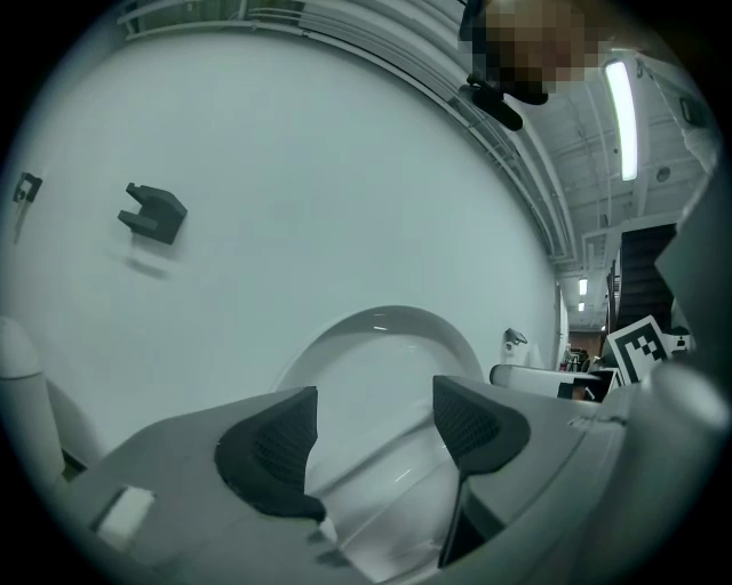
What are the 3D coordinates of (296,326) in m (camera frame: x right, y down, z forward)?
(-0.176, 0.082, 0.396)

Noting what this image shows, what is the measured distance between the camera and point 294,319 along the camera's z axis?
395 mm

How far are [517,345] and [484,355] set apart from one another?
383 millimetres

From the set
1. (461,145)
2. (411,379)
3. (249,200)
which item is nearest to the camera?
(411,379)

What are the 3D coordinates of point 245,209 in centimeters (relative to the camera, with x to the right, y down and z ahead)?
(-31.5, -21.0, 35.8)

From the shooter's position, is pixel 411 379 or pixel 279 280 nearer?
pixel 411 379

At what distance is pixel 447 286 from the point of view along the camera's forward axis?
66.3cm

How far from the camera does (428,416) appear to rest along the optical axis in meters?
0.223

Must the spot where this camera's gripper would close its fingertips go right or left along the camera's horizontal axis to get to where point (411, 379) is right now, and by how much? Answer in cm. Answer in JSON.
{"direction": "right", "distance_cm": 5.2}

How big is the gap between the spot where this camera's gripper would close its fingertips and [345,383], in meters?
0.108

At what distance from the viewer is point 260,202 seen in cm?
37.6

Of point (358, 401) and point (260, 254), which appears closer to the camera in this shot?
point (358, 401)

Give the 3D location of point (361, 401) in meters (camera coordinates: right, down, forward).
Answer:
(-0.010, 0.137, 0.195)

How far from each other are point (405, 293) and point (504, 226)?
3.791ft

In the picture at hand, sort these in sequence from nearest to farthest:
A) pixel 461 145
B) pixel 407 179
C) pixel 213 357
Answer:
pixel 213 357
pixel 407 179
pixel 461 145

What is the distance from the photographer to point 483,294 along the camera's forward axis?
2.642 ft

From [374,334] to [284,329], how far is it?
0.263 m

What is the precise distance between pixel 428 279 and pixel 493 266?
0.595m

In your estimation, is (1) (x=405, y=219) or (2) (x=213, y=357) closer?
(2) (x=213, y=357)

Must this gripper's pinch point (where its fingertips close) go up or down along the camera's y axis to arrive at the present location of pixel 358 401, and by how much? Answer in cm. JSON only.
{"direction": "down", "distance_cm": 8.3}

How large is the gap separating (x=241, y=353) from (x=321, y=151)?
2.073 feet

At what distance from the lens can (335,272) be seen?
1.498 ft

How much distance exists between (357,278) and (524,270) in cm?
158.8

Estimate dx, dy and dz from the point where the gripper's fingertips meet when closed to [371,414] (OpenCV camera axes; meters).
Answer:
(-0.006, 0.103, 0.085)

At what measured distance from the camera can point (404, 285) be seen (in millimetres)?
561

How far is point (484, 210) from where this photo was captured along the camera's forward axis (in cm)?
91.8

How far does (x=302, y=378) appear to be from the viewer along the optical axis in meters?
0.169
